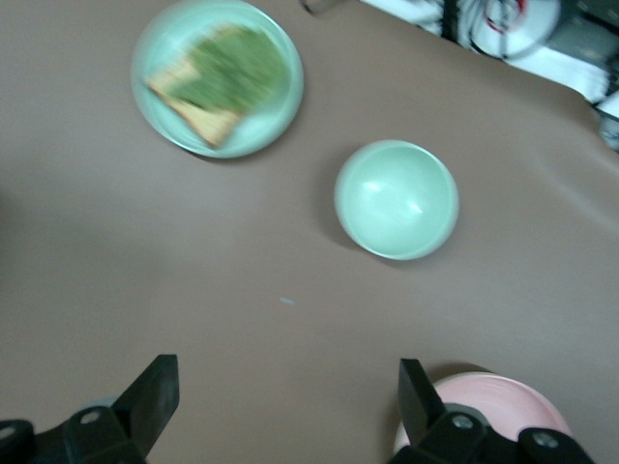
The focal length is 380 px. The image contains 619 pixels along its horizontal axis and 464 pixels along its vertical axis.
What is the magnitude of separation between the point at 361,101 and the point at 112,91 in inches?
12.62

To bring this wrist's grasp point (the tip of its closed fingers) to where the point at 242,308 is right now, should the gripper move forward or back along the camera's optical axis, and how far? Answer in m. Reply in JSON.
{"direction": "forward", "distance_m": 0.305}

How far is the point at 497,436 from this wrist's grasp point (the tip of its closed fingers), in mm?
85

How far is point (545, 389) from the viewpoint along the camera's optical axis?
47.3 centimetres

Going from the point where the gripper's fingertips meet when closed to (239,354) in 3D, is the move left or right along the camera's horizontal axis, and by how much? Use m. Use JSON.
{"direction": "left", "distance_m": 0.081}

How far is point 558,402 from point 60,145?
71.3cm

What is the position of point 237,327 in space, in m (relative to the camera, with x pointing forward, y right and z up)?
(0.468, -0.094, -0.114)

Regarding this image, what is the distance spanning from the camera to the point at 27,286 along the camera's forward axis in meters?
0.46

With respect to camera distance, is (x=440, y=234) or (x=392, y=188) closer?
(x=440, y=234)

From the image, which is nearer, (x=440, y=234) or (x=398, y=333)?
(x=440, y=234)

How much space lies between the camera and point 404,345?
1.550 ft

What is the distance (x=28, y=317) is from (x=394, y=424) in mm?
475

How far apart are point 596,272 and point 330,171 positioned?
371 millimetres

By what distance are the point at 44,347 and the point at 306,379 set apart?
326 mm

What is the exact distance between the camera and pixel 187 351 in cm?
46.5

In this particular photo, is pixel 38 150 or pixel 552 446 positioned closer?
pixel 552 446

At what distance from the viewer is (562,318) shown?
47.9 centimetres

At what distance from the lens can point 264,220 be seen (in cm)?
47.6

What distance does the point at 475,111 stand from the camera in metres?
0.49

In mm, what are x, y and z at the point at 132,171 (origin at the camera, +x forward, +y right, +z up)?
(474, -228, 82)

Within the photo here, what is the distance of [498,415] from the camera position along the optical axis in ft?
1.48

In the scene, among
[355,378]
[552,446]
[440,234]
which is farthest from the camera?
[355,378]

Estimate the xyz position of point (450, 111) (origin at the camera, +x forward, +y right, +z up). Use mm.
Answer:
(490, 181, 164)

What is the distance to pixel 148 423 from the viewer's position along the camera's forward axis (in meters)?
0.12

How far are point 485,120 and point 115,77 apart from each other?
484 mm

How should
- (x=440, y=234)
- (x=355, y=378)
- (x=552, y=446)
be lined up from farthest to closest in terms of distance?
(x=355, y=378) → (x=440, y=234) → (x=552, y=446)

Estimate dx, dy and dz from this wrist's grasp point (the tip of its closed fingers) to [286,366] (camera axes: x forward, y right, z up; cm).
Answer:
(30.3, -2.2, -10.1)
